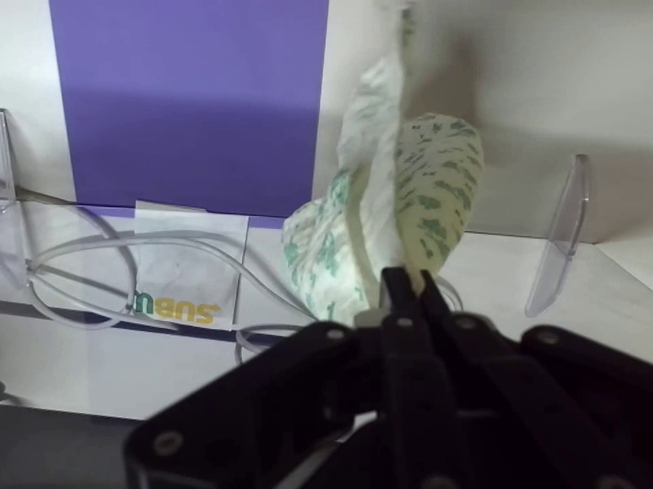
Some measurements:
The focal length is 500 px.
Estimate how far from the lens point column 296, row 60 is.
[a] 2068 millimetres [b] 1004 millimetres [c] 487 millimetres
[c]

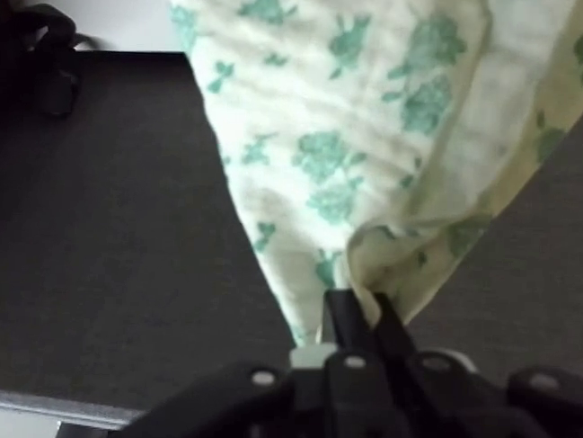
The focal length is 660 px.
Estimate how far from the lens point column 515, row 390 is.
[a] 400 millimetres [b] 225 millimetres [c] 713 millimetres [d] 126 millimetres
[d]

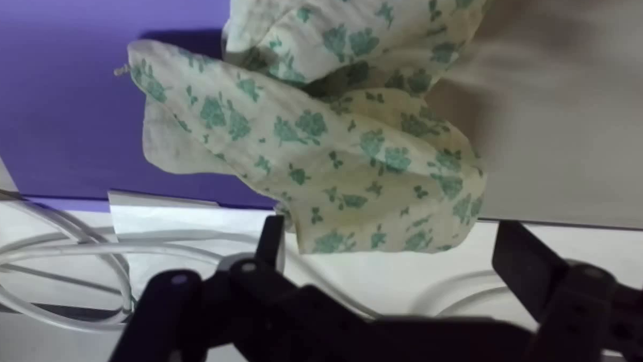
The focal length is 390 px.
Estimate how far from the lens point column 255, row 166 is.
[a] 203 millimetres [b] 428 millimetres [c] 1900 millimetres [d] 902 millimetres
[a]

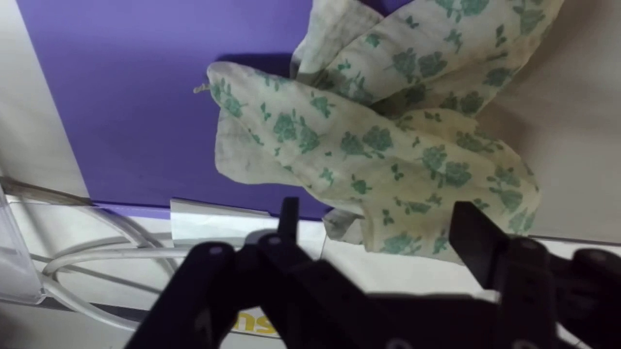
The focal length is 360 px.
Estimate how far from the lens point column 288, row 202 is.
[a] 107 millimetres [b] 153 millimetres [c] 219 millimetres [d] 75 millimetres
[b]

